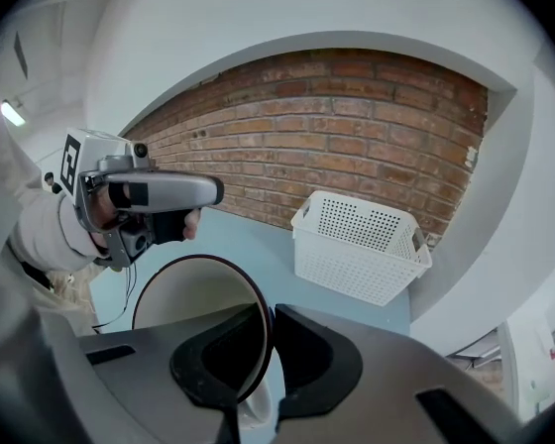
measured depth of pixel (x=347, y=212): 20.6 inches
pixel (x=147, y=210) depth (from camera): 3.9 inches
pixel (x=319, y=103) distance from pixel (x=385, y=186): 13.1 inches
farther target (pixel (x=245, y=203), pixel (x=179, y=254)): Pixel (x=245, y=203)
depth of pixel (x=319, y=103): 15.6 inches
